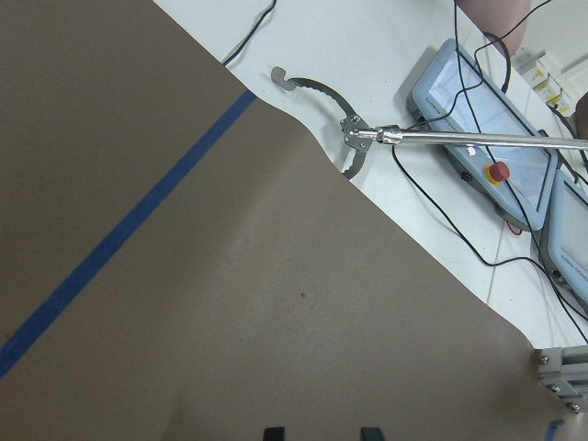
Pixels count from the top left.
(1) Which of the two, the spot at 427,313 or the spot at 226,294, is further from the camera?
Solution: The spot at 427,313
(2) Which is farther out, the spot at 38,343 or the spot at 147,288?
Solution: The spot at 147,288
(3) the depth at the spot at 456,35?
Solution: Approx. 29.6 inches
